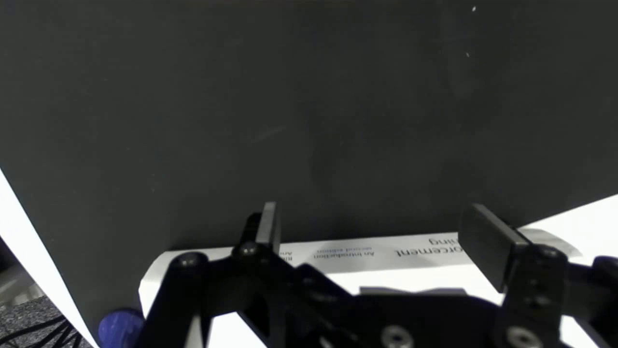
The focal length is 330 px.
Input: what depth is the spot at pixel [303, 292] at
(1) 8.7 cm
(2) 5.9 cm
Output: (1) 8.7 cm
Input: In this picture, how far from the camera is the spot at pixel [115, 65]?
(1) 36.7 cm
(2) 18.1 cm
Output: (2) 18.1 cm
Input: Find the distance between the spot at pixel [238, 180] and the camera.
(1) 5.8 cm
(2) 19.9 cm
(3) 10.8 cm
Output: (2) 19.9 cm
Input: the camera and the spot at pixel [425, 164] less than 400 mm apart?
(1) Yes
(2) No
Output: (1) Yes
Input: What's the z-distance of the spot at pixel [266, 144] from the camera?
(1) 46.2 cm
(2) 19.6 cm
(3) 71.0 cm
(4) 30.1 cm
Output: (2) 19.6 cm
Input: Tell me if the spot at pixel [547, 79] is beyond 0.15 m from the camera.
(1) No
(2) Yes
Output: (2) Yes
